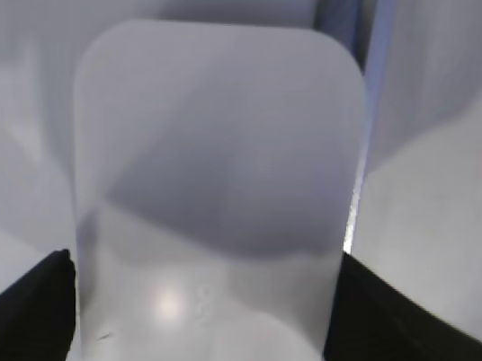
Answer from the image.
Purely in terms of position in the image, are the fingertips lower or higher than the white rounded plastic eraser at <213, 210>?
lower

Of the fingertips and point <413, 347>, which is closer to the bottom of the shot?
point <413, 347>

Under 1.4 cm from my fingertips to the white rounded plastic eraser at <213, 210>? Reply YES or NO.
NO

